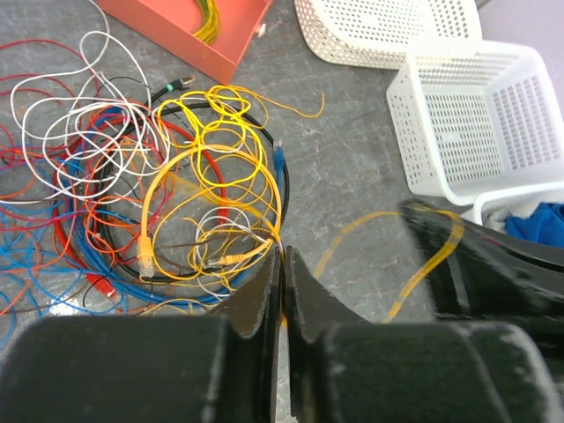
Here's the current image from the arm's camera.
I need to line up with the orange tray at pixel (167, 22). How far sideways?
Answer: 14.2 centimetres to the left
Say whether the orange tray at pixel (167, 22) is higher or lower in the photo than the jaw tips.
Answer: higher
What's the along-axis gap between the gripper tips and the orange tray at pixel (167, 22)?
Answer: 36.2 centimetres
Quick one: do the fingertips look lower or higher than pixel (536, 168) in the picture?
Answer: lower
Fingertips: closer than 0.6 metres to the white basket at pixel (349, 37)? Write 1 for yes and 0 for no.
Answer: 1
